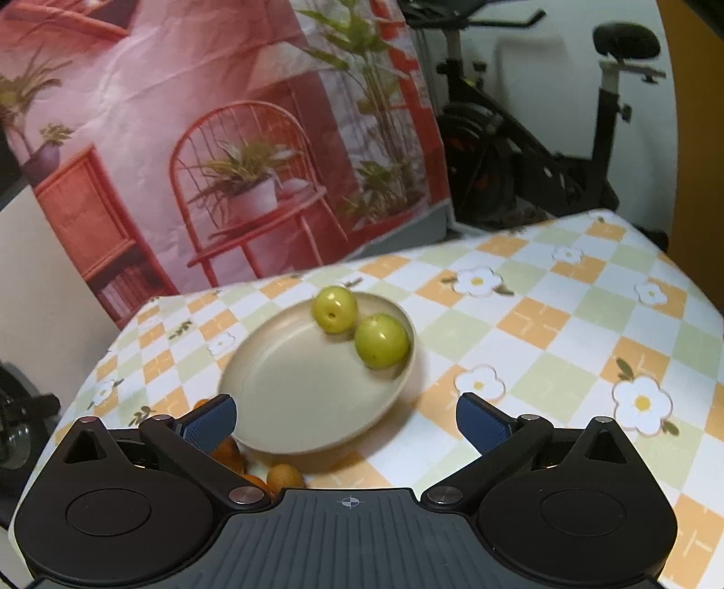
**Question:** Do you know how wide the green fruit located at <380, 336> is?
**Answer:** 4.4 cm

